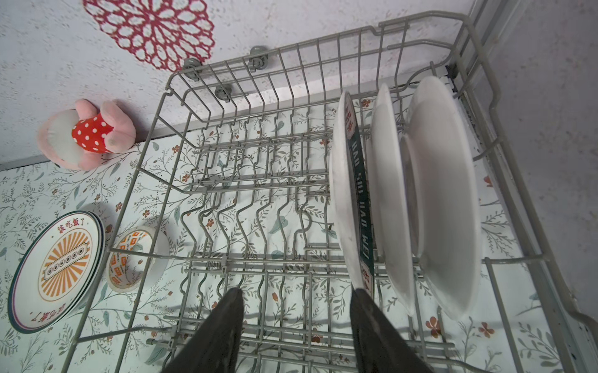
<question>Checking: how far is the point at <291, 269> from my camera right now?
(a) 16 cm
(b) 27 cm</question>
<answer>(b)</answer>
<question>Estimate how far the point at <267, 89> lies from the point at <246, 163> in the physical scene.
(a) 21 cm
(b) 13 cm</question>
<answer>(b)</answer>
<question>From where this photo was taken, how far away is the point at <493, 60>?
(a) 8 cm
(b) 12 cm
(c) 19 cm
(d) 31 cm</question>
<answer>(d)</answer>
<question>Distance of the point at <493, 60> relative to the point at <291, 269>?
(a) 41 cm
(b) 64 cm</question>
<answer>(a)</answer>
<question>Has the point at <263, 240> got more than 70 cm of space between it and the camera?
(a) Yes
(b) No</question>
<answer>(b)</answer>
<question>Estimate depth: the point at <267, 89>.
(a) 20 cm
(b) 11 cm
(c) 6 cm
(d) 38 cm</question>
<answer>(d)</answer>
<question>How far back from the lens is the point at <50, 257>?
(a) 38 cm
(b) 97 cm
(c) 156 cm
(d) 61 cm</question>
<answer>(a)</answer>
